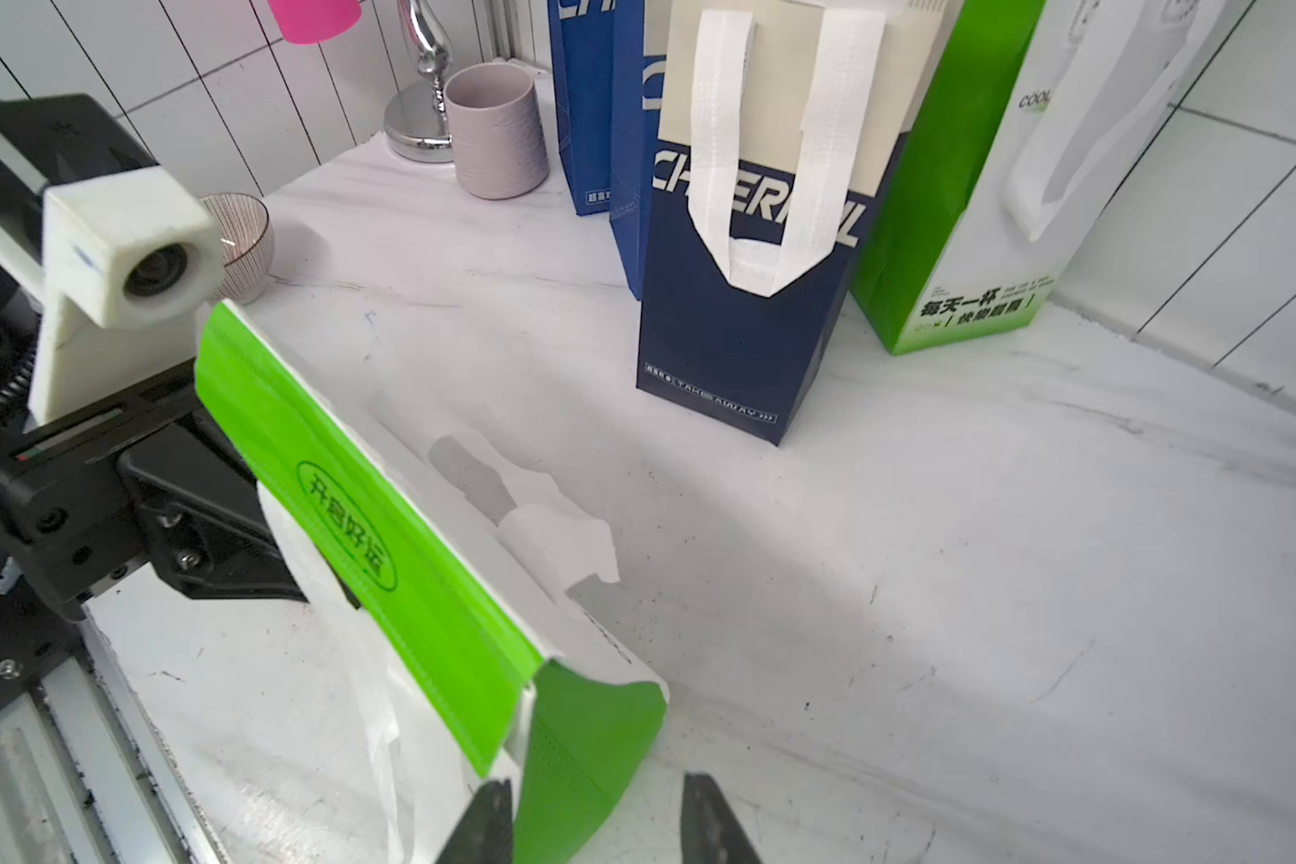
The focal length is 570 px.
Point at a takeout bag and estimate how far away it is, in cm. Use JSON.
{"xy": [800, 54], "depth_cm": 25.8}
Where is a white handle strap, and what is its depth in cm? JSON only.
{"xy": [761, 268], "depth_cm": 30.3}
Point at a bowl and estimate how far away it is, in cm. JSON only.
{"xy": [241, 215], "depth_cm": 54.8}
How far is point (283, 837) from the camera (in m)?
0.32
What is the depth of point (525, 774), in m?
0.12
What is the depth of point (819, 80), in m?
0.26
